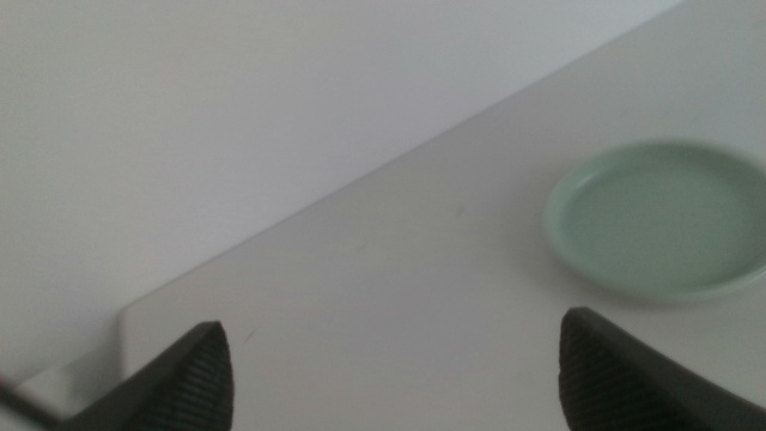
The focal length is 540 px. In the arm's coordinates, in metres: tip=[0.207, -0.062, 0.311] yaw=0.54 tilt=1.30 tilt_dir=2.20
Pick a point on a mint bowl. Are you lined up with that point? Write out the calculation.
Mint bowl: at (658, 216)
Going straight down, the gripper lands: below the picture
Gap right in the picture ~ 0.162 m
Gap up in the picture ~ 0.296 m
Picture right, in the arm's axes = (cos(yaw), sin(yaw)) = (cos(0.54), sin(0.54)) = (0.858, 0.514)
Picture up, in the arm's axes = (-sin(yaw), cos(yaw)) = (-0.514, 0.858)
Move = gap right * picture right + gap up * picture up = 0.162 * (0.858, 0.514) + 0.296 * (-0.514, 0.858) = (-0.013, 0.337) m
New position = tip + move = (0.207, -0.062) + (-0.013, 0.337) = (0.194, 0.275) m
Length of the move = sqrt((-0.013)**2 + 0.337**2) = 0.337 m
Lined up (within 0.02 m)? 0.337 >= 0.02, so no
